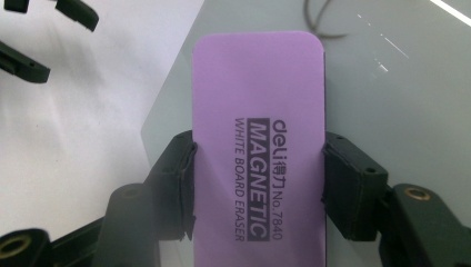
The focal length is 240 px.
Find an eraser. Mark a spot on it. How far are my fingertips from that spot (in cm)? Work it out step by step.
Where the fingertips would meet: pixel (254, 147), depth ~ 11.2 cm
Eraser: pixel (259, 109), depth ~ 8.5 cm
Forward = object depth - fingertip depth = 8.5 - 11.2 = -2.7 cm
Right of the fingertips ~ 0.0 cm
Down from the fingertips ~ -1.5 cm
Straight-line distance = sqrt(forward**2 + right**2 + down**2) = sqrt((-2.7)**2 + 0.0**2 + (-1.5)**2) = 3.1 cm
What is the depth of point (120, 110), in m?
0.28
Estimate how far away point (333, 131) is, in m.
0.10
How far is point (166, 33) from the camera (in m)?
0.36
